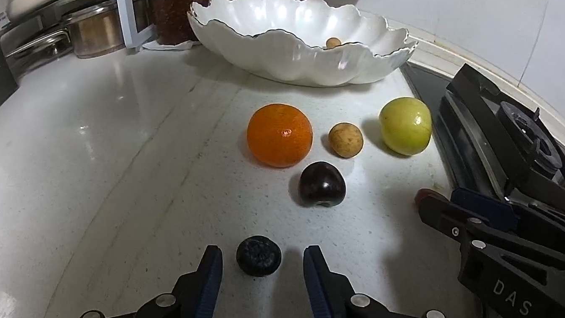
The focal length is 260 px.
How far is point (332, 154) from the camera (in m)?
0.193
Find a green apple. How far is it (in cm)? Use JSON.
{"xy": [404, 117], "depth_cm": 17.2}
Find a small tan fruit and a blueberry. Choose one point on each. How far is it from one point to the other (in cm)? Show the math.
Small tan fruit: at (345, 138), depth ≈ 17.8 cm
Blueberry: at (259, 256), depth ≈ 12.5 cm
Gap in the image plane ≈ 9.2 cm
Depth gap = 17.8 - 12.5 = 5.3 cm
Total distance = sqrt(gap in the image plane^2 + depth gap^2) = sqrt(9.2^2 + 5.3^2) = 10.6 cm
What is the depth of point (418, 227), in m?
0.153
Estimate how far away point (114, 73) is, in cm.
28.6
